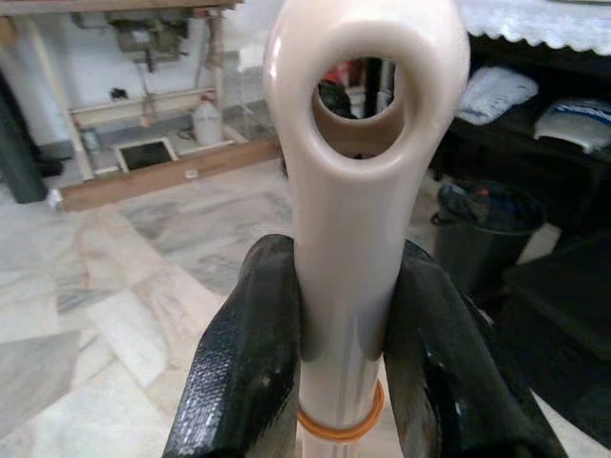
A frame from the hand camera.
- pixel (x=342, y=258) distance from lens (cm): 6.8
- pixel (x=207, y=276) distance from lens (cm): 120.3
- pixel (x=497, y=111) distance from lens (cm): 109.7
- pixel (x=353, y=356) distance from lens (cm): 8.4
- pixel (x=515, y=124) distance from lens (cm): 106.9
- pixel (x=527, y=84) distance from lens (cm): 113.3
